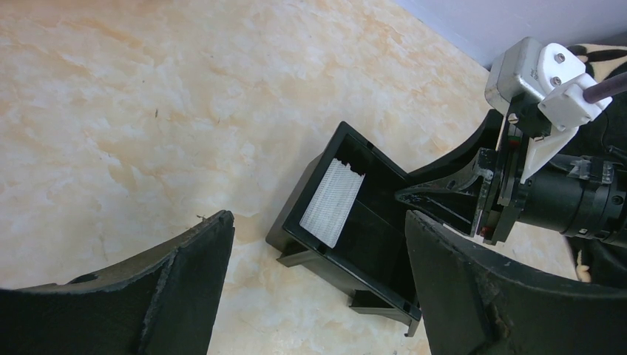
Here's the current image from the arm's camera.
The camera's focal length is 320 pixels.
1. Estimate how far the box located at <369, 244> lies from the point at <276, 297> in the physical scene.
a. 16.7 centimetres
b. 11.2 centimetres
b
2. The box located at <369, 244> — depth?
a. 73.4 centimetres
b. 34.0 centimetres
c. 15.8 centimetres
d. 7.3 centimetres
b
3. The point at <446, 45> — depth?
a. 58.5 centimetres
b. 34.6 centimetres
a
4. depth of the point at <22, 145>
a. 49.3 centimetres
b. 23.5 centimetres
b
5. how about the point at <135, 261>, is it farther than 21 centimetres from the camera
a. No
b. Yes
a
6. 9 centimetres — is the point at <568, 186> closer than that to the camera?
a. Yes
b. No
b
